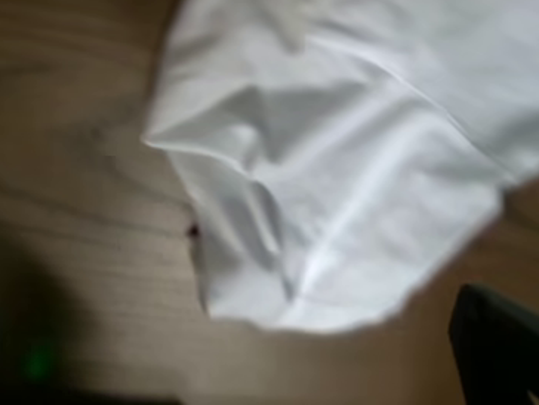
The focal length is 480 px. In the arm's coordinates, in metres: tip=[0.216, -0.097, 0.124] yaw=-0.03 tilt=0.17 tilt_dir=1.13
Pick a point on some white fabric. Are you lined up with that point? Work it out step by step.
White fabric: at (425, 51)
Where the gripper would land: (192, 124)
Offset right in the picture ≈ 0.106 m
Offset up in the picture ≈ 0.034 m
Picture right, in the arm's axes = (cos(yaw), sin(yaw)) = (cos(-0.03), sin(-0.03)) = (1.000, -0.030)
Picture up, in the arm's axes = (-sin(yaw), cos(yaw)) = (0.030, 1.000)
Move = offset right · picture right + offset up · picture up = 0.106 · (1.000, -0.030) + 0.034 · (0.030, 1.000) = (0.107, 0.031) m
New position = tip + move = (0.216, -0.097) + (0.107, 0.031) = (0.323, -0.066) m
Distance to move = √(0.107² + 0.031²) = 0.111 m
Lined up (within 0.02 m)? 0.111 ≥ 0.02, so no
